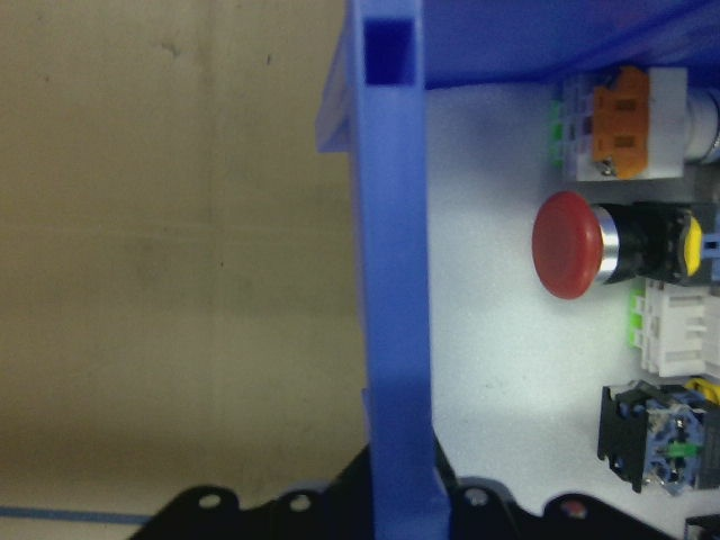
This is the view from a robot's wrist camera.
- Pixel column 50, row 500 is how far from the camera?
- about 39.9 centimetres
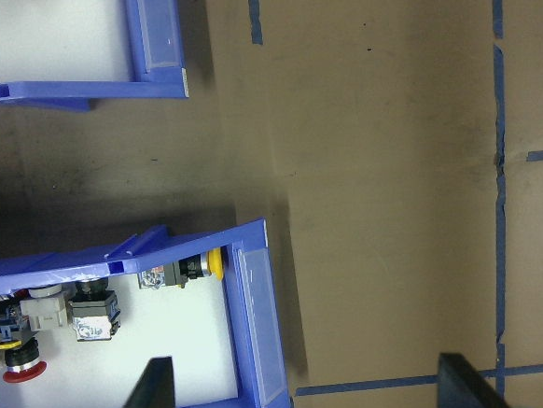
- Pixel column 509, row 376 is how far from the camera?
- about 47.6 centimetres
